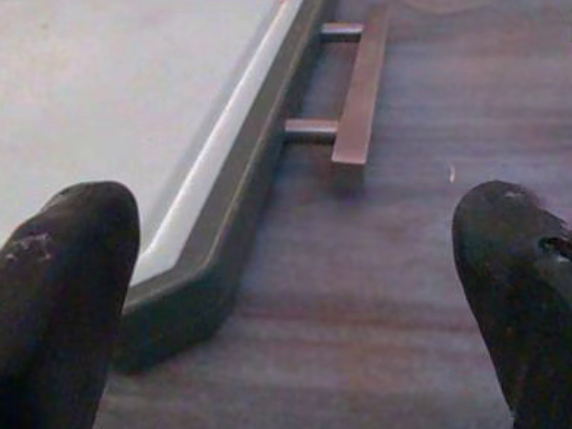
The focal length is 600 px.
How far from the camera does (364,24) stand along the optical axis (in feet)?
0.932

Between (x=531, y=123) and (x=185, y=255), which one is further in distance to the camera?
(x=531, y=123)

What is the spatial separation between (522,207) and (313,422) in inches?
2.85

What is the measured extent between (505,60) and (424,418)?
0.188 metres

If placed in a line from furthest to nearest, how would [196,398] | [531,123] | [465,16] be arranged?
[465,16], [531,123], [196,398]

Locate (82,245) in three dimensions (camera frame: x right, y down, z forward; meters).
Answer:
(-0.026, 0.004, 0.076)

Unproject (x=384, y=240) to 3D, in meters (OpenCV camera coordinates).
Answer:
(0.028, 0.007, 0.174)

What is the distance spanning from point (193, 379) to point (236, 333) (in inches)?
0.62

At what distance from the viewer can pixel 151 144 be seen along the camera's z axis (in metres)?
0.188

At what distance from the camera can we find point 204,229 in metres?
0.155

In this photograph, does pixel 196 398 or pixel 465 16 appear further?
pixel 465 16

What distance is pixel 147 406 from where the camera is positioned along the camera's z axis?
0.137 m

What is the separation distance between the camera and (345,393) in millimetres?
139

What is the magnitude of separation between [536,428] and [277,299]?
0.089 m

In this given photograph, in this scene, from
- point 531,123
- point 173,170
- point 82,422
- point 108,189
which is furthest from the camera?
point 531,123

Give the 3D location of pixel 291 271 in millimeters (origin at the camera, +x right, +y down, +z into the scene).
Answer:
(1, 16, 166)

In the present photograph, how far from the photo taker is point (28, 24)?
0.893 ft

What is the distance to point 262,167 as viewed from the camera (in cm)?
18.6

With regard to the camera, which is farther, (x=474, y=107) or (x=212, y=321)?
(x=474, y=107)

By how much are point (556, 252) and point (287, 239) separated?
105 millimetres

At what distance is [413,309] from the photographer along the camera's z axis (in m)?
0.154

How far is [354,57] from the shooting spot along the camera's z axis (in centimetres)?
27.5

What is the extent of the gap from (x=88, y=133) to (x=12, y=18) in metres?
0.130
